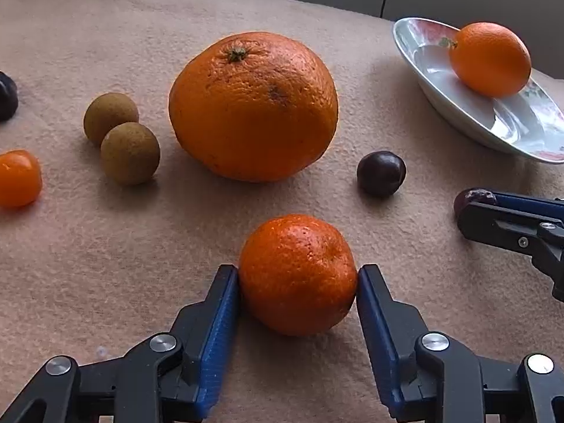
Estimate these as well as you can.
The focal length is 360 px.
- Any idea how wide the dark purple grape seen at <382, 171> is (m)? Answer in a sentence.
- The dark purple grape seen at <382, 171> measures 0.02 m across.
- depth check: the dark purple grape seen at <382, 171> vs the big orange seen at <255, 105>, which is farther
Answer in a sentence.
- Between the big orange seen at <255, 105> and the dark purple grape seen at <382, 171>, the one that lies farther from the camera is the dark purple grape.
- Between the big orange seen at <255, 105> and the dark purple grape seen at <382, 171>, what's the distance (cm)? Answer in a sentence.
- The big orange seen at <255, 105> and the dark purple grape seen at <382, 171> are 7 cm apart.
